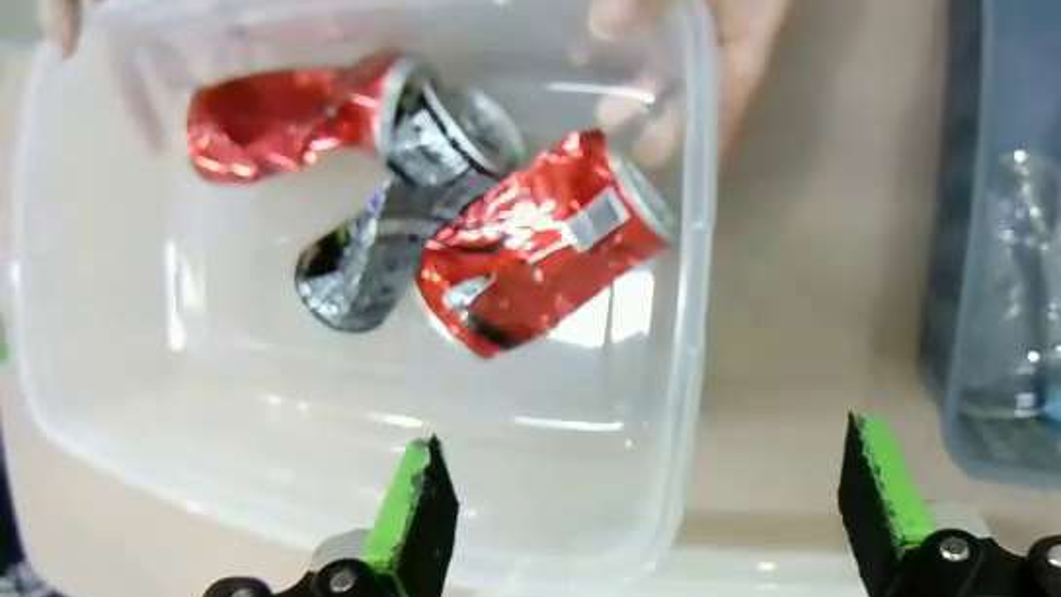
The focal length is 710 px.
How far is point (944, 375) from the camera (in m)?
0.28
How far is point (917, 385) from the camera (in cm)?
37.2
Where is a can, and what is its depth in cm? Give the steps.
Pixel: (547, 237)
Opposite edges: (439, 320), (639, 174)
Span in pixels = √((639 - 439)² + (320 - 174)²) = 248 px
True span ≈ 9.3 cm
Distance = focal length · true span / span in pixels = 710 · 9.3 / 248 = 26.6 cm
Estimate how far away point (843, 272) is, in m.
0.38
